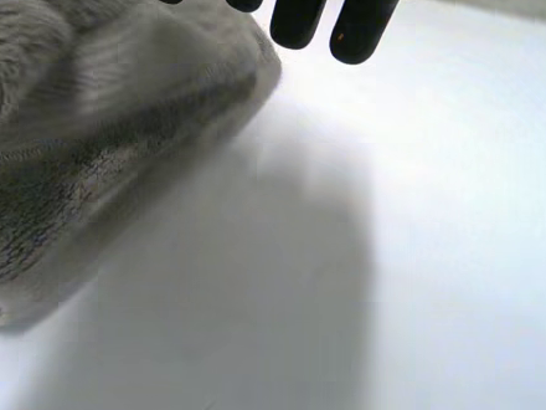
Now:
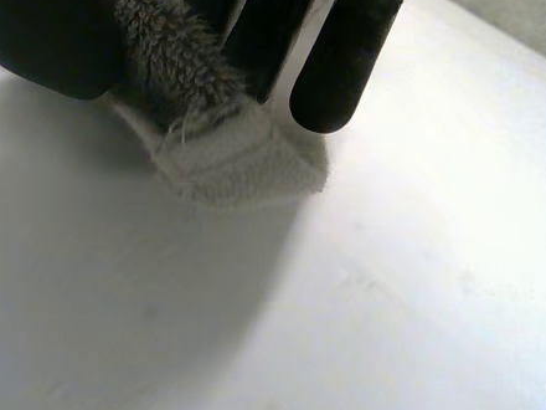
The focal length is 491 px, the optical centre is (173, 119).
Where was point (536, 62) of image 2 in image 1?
[411, 2]
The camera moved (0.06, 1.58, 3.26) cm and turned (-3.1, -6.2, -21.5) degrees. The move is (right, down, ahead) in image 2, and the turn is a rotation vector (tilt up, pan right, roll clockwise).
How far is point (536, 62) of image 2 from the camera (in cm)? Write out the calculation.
Same point in image 1: (411, 2)
Lens distortion: too large to triangulate
Estimated depth ~ 51.0 cm
